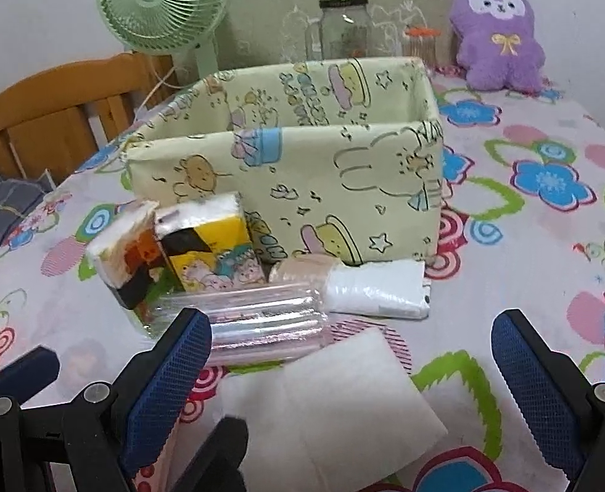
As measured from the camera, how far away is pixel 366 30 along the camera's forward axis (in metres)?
0.475

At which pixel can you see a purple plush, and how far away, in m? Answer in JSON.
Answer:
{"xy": [498, 33], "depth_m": 0.422}

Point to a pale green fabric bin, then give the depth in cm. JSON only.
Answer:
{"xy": [304, 181], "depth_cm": 20.6}

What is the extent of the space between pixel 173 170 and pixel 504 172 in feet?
0.889

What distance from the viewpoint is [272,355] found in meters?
0.191

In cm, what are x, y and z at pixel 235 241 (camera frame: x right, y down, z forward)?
(-3.5, -0.2, 19.6)

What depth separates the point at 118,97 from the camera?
73.7 cm

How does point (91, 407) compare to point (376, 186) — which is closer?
point (91, 407)

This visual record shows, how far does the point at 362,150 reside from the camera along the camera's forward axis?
18.6 centimetres

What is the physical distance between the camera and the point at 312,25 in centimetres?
59.7

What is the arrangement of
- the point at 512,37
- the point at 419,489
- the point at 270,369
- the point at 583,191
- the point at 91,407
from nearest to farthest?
1. the point at 91,407
2. the point at 419,489
3. the point at 270,369
4. the point at 583,191
5. the point at 512,37

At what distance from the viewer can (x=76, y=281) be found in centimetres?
28.4

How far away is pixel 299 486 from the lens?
0.418 ft

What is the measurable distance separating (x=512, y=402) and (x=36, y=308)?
1.136 feet

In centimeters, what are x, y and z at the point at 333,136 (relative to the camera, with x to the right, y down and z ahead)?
(1.5, -5.5, 18.3)

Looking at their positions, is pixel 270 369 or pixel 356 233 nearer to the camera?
pixel 270 369

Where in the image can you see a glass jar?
(345, 28)

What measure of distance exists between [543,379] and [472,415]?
0.097m

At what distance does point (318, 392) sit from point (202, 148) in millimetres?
138

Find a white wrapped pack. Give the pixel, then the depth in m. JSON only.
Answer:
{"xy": [378, 290], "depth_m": 0.206}

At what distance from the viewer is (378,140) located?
0.180 metres

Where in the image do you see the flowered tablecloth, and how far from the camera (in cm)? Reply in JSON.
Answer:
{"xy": [568, 255], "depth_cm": 21.2}
